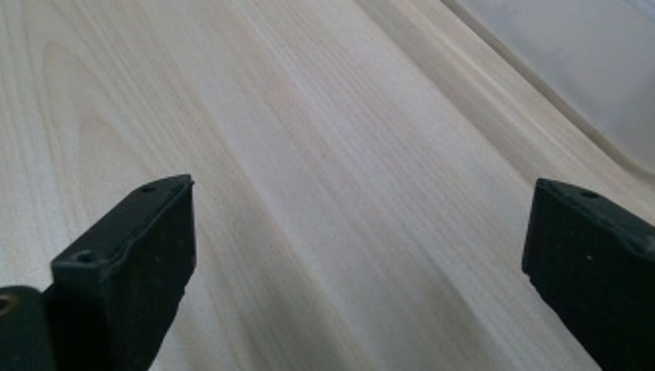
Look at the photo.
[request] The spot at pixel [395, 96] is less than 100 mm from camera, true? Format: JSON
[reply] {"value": false}
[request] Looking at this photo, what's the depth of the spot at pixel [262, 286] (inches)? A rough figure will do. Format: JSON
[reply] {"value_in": 5}
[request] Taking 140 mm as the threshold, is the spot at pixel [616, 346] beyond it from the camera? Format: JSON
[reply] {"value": false}
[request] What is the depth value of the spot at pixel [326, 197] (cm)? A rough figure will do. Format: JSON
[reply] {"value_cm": 14}
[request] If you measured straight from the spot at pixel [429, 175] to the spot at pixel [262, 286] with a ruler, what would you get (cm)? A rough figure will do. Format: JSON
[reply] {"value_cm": 6}
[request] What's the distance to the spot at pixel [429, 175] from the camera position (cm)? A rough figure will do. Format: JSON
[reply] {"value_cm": 14}
